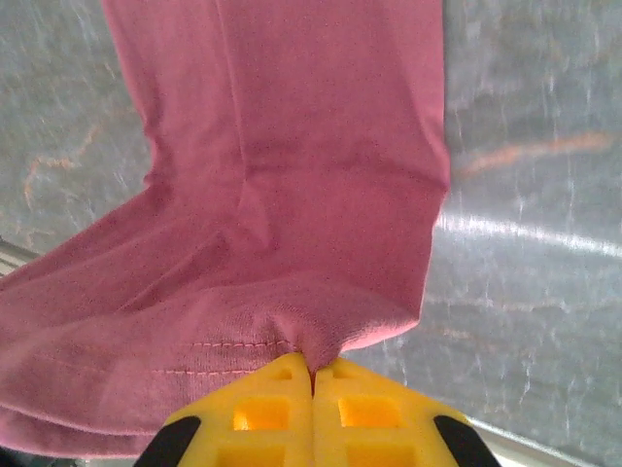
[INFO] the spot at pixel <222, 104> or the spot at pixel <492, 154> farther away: The spot at pixel <222, 104>.
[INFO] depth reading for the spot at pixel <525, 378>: 22 cm.
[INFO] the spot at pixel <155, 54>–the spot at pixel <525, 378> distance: 30 cm.
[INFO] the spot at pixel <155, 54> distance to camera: 23 cm.
